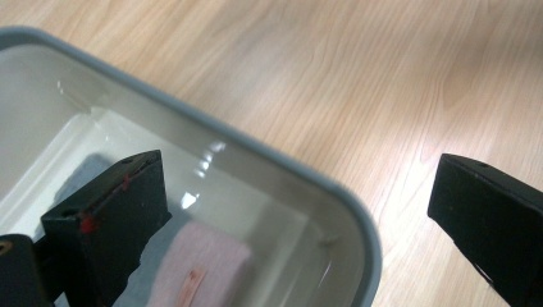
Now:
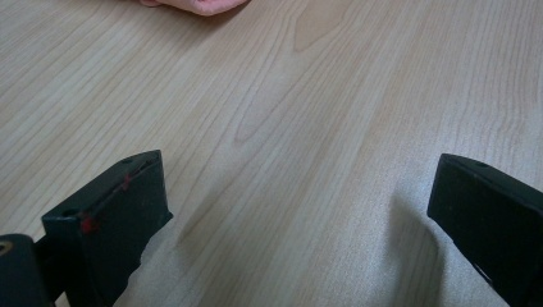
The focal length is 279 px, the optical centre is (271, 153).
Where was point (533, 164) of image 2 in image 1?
out of view
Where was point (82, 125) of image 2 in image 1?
[333, 144]
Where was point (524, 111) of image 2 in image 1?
out of view
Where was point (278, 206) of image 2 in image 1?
hidden
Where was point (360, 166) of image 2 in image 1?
hidden
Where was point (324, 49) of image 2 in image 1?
[461, 106]
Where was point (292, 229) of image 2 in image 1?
hidden
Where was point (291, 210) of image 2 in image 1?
hidden
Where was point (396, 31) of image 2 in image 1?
[502, 98]
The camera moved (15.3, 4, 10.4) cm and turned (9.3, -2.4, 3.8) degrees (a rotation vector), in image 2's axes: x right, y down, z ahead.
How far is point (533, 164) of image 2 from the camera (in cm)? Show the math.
Same point in image 1: out of view, so can't triangulate
Depth by eye: about 10.7 cm
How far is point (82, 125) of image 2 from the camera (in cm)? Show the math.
Same point in image 1: (333, 144)
Lens distortion: small
With the camera's turn undone = (333, 144) rotated by (-9.3, 2.4, -3.8) degrees = (347, 185)
Parallax in x = 347 - 82 = 265 px
Pixels from centre = 347 - 271 = 76 px
Depth = (focal length * move right - pixels from centre * move ahead) / parallax = (279 * 15.3 - 76 * 10.4) / 265 = (4268.7 - 790.4) / 265 = 3478.3 / 265 = 13.1 cm
